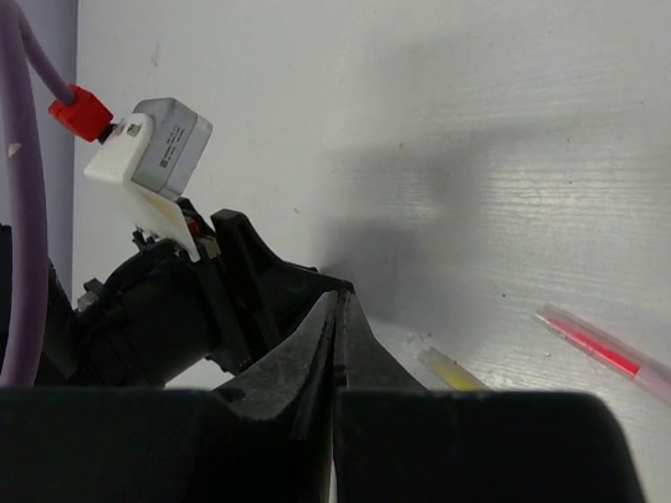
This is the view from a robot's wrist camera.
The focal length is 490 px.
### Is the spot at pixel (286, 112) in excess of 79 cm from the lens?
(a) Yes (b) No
(b) No

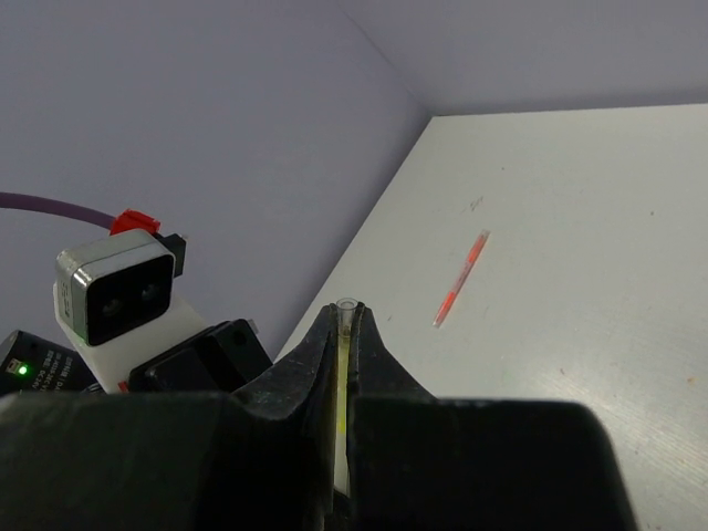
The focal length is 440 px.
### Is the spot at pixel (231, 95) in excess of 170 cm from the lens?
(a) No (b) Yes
(a) No

